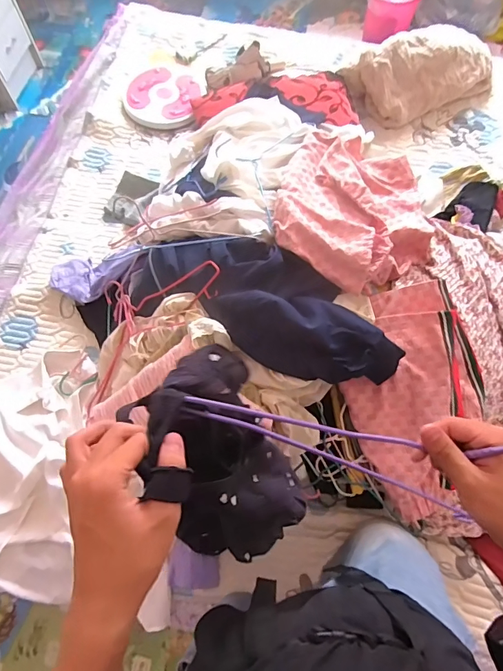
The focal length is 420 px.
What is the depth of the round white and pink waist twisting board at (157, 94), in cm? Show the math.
Opposite edges: (123, 95), (201, 95)
Physical size ≈ 24.8 cm
Size in pixels = 201 - 123 = 78 px
Depth = focal length × physical size / size in pixels = 420 × 24.8 / 78 = 133.5 cm
